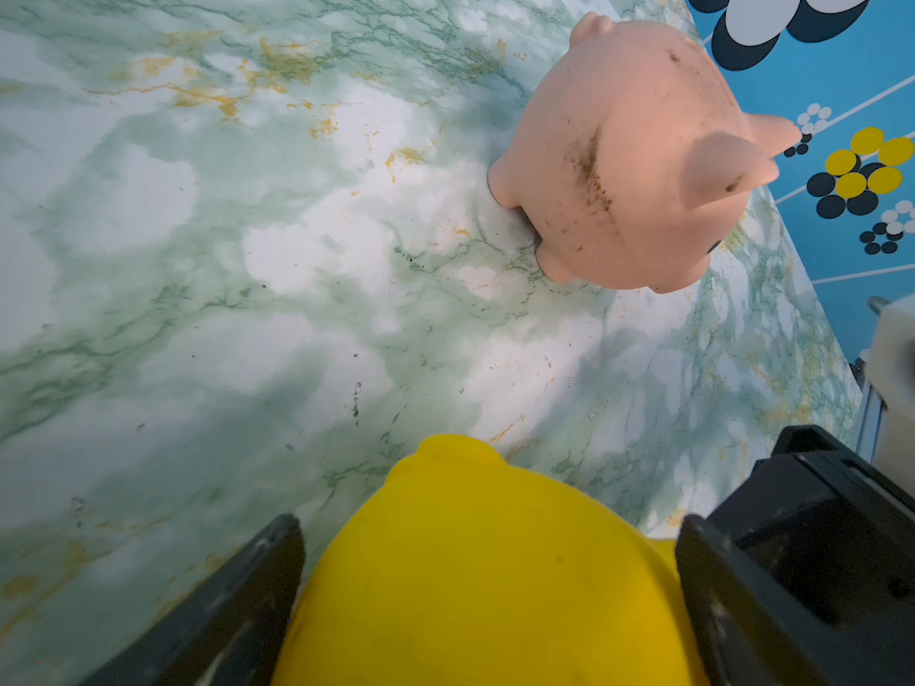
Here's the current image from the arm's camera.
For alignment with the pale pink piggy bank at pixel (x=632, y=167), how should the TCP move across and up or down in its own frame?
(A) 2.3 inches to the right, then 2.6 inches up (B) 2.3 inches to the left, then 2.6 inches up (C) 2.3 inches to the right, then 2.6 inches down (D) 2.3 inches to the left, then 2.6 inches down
A
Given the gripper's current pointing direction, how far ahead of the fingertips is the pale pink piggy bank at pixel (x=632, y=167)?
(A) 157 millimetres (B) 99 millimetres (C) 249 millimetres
B
